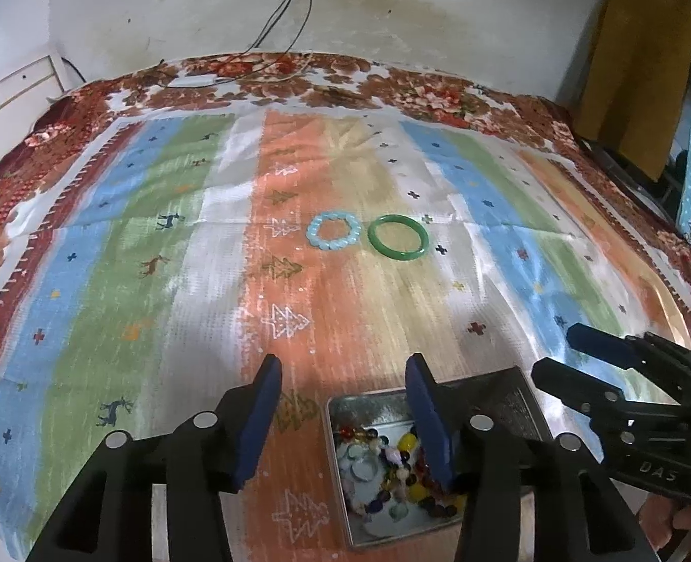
Q1. Estimate the distance between the camera and the point at [255, 530]. Use cm.
A1. Maybe 14.9 cm.

Q2. Give me the range from the camera to the point at [214, 34]. Use cm.
A2. 71.0 cm, roughly.

Q3. I want the one farther from the camera, the point at [345, 65] or the point at [608, 244].
A3. Farther: the point at [345, 65]

Q4. Give me the depth of the point at [302, 139]. Use cm.
A4. The depth is 52.5 cm.

Q5. I want to know how far the point at [370, 152] is from the point at [608, 244]. Use cm.
A5. It comes to 54.8 cm.

Q6. Estimate depth: the point at [243, 116]. Use cm.
A6. Roughly 57.4 cm.

Q7. How far apart, point to point, are the point at [345, 65] and the point at [243, 116]? Use cm.
A7. Around 46.1 cm, point to point.

